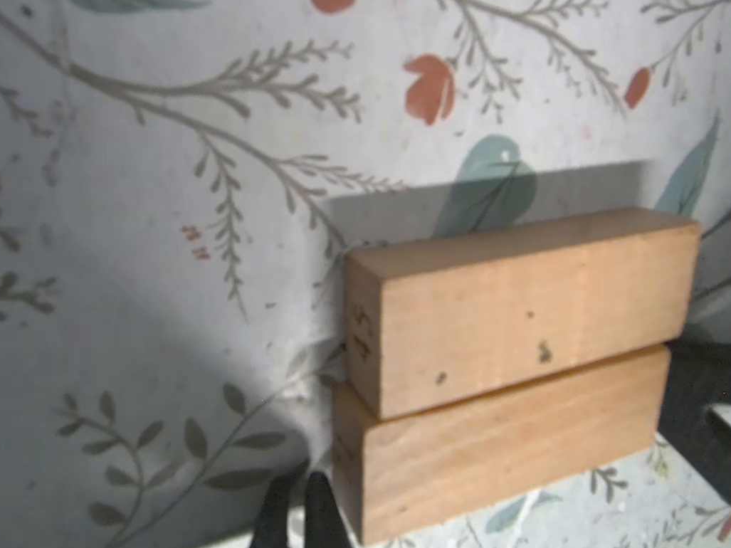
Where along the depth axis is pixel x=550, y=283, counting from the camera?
Estimated at 95 mm.
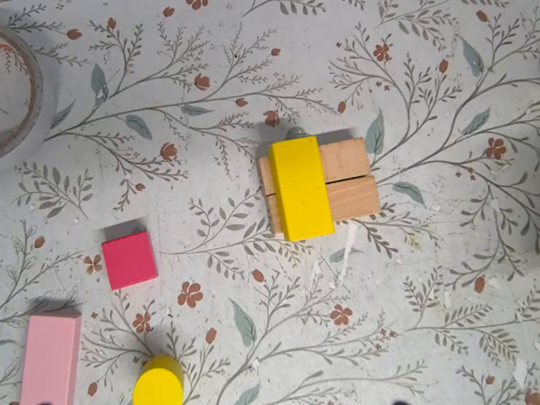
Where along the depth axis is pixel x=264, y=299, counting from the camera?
Estimated at 287 mm.
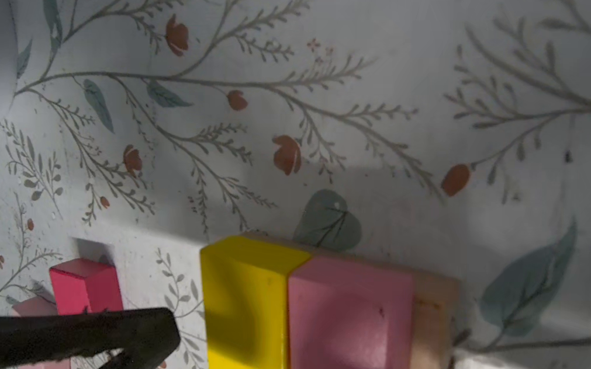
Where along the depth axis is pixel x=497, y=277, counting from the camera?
Estimated at 96 mm.
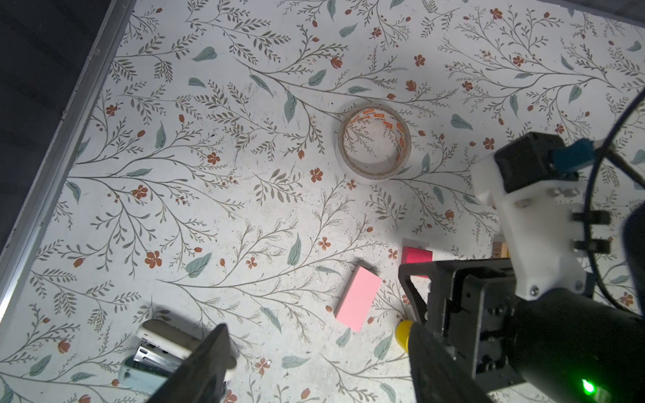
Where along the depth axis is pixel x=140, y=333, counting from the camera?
Estimated at 237 mm.
